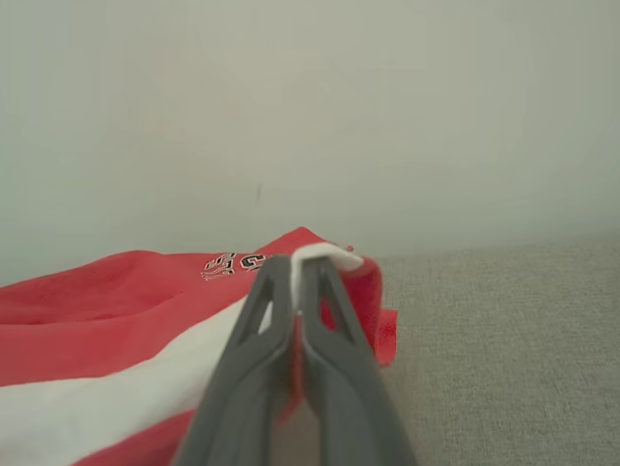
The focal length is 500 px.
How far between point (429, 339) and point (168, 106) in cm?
33.4

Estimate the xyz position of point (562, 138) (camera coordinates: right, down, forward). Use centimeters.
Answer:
(22.3, -8.4, 43.4)

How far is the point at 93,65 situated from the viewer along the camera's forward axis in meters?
0.46

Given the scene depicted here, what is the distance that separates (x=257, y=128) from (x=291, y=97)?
45 millimetres

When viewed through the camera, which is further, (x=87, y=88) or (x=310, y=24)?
(x=87, y=88)

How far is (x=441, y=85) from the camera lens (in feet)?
1.40

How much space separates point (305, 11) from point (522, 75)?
18.8cm

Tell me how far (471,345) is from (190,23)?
13.81 inches

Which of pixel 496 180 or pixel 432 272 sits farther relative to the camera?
pixel 496 180

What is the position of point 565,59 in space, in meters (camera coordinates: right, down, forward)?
(0.209, -0.142, 0.403)

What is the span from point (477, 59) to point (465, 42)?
0.02m

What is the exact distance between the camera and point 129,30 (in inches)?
17.32

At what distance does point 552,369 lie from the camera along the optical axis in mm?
233

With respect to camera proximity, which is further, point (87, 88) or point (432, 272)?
point (87, 88)

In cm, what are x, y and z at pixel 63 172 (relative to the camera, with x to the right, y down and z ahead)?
(-25.9, -6.4, 51.9)

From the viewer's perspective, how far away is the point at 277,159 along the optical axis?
480mm

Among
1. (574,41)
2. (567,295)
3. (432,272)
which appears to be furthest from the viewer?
(574,41)

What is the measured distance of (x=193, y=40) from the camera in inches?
17.19

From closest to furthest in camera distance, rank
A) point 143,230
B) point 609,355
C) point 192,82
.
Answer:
point 609,355 → point 192,82 → point 143,230

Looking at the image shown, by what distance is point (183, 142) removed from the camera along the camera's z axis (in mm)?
485

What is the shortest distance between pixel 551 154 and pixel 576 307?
0.714 feet

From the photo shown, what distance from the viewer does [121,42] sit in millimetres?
446

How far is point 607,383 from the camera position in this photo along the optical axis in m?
0.22
